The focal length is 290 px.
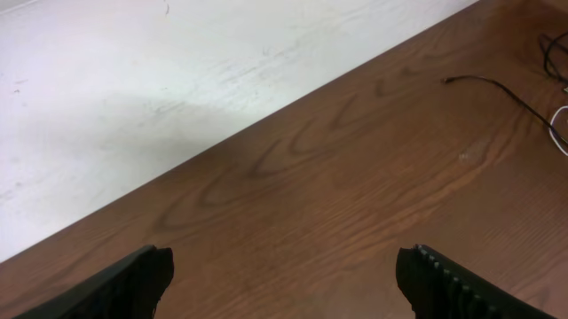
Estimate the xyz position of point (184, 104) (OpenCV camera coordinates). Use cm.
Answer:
(-17.3, -9.5, 48.8)

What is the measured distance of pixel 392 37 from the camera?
27.03 inches

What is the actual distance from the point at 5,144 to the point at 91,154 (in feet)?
0.33

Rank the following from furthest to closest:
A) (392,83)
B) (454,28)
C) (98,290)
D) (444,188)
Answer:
1. (454,28)
2. (392,83)
3. (444,188)
4. (98,290)

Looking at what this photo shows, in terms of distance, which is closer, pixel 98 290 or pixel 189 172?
pixel 98 290

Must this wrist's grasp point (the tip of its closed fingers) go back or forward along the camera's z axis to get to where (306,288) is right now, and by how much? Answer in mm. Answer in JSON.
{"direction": "forward", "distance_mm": 366}

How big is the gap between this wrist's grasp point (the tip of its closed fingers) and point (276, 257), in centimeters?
41.6

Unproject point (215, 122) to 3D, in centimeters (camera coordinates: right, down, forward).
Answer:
(-13.9, -7.3, 56.5)

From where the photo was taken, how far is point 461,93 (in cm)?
63.0

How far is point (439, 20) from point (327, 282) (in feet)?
2.34

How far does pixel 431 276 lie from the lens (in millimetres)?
79

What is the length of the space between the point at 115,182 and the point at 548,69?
0.95 metres

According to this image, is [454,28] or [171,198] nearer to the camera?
[171,198]

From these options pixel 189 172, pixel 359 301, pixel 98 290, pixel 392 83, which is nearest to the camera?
pixel 98 290

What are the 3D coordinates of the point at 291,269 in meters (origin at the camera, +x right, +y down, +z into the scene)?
(0.009, 0.183, 0.477)

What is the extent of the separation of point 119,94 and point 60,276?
0.35 metres

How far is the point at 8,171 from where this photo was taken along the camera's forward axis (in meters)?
0.40

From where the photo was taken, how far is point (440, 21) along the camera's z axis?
0.75m

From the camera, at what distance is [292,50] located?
21.18 inches

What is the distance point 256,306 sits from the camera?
45.4 cm

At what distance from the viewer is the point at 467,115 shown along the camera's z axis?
0.60 metres

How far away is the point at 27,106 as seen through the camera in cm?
35.6

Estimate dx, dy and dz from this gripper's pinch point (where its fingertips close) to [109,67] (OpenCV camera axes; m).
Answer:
(-0.232, -0.155, 0.281)

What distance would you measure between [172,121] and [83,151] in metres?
0.14

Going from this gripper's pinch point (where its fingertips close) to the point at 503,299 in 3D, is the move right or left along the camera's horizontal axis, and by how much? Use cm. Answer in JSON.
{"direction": "right", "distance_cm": 4.7}

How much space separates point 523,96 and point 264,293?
666mm

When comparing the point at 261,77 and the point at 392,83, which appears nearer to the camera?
the point at 261,77
